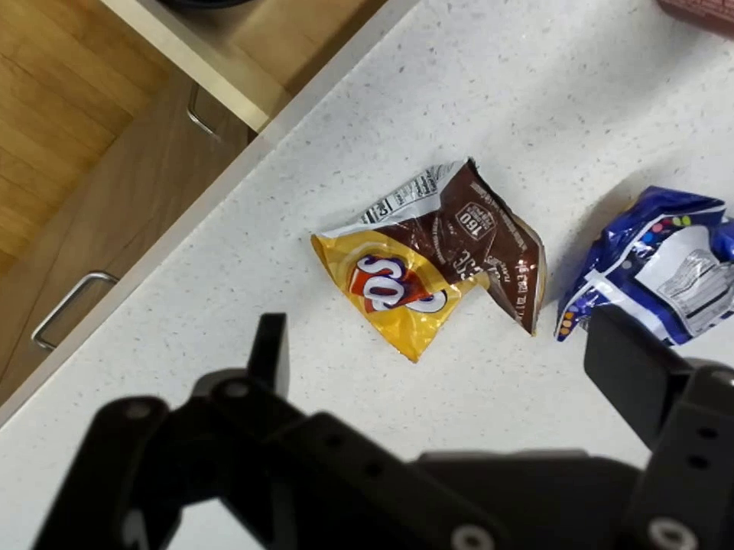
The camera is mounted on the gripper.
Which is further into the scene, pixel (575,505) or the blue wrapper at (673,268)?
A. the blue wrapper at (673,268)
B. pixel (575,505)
A.
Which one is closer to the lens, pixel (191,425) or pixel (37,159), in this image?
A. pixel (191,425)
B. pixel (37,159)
A.
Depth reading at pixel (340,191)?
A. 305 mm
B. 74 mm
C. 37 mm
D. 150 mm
A.
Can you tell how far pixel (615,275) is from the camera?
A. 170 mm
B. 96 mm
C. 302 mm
C.
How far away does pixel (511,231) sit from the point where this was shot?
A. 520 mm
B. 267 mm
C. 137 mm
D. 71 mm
B.
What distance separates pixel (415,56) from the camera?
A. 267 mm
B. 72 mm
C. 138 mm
A.
